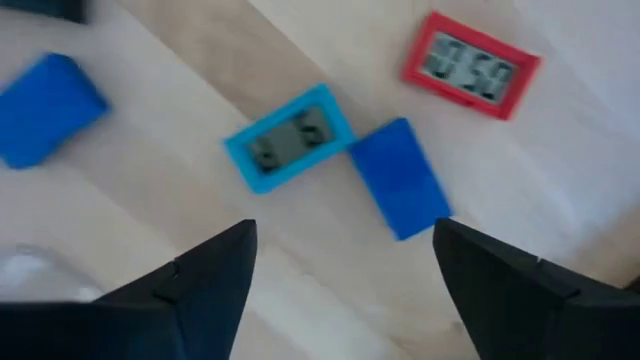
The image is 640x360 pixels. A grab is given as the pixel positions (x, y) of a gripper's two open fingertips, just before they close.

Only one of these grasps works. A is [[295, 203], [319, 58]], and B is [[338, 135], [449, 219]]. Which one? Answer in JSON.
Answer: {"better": "A", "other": "finger_hits_object"}

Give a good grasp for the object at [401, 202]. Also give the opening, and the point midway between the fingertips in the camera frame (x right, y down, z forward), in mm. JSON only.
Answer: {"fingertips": [[297, 200], [331, 65]], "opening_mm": 80, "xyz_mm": [-3, -24, 186]}

